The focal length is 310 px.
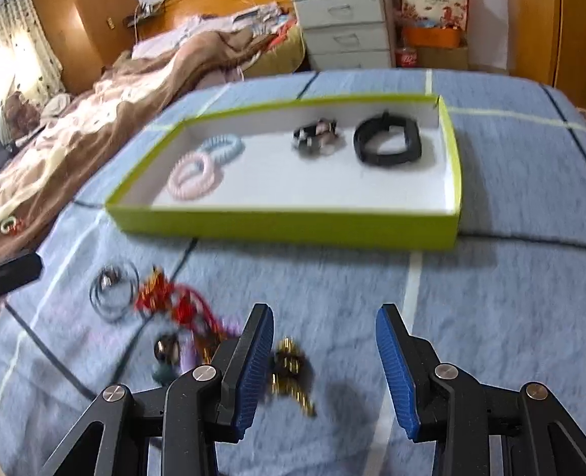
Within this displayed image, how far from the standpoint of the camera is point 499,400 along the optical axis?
62 millimetres

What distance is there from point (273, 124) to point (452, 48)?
141.0cm

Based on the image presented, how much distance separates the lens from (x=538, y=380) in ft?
0.329

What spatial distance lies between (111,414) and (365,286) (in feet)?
0.453

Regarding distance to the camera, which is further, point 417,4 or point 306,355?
point 417,4

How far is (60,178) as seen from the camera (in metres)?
0.581

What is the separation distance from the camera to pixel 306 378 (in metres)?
0.140

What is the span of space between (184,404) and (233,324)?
0.328 feet

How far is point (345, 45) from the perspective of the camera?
1161 mm

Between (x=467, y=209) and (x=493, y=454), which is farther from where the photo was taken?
(x=467, y=209)

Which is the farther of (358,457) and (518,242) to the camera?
(518,242)

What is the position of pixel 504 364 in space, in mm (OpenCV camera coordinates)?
(97, 60, 113)

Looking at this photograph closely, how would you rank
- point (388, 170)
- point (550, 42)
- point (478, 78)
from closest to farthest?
point (388, 170)
point (478, 78)
point (550, 42)

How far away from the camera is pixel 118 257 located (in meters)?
0.241

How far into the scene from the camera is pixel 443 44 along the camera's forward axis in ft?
3.815

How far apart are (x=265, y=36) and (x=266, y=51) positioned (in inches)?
6.68

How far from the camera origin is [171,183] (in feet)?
0.910

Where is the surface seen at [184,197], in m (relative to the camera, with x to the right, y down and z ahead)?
(-0.095, -0.035, 0.261)

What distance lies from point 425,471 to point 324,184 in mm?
195

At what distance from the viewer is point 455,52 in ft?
3.838

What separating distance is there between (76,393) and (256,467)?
13.7 cm

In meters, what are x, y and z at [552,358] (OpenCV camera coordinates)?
(0.124, 0.060, 0.104)

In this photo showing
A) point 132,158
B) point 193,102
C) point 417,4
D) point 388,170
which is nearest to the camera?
point 388,170
